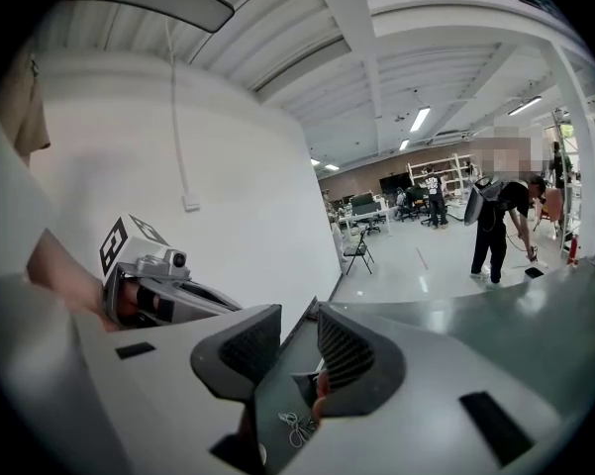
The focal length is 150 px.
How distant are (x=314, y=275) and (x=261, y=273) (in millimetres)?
854

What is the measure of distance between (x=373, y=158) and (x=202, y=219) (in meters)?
5.373

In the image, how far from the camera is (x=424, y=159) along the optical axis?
3.943 m

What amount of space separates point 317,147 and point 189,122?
3.483 m

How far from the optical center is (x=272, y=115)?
5.047 ft

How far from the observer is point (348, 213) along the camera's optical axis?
14.092 feet

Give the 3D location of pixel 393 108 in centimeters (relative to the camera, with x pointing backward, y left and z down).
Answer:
(-203.4, -188.6, -255.6)

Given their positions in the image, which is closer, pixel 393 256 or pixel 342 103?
pixel 342 103

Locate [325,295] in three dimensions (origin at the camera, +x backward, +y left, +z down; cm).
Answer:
(-198.1, -38.1, 80.8)

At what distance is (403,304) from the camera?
1195 mm

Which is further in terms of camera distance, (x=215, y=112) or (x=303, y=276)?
(x=303, y=276)

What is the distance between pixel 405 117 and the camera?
7.737 feet

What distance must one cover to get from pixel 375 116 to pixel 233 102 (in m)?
2.566

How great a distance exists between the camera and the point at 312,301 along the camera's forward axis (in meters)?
1.670

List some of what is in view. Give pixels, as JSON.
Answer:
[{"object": "thin white cord", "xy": [294, 427]}]

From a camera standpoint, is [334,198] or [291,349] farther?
[334,198]

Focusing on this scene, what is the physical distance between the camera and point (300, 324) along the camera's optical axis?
140.4 cm

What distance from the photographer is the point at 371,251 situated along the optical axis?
3296 millimetres
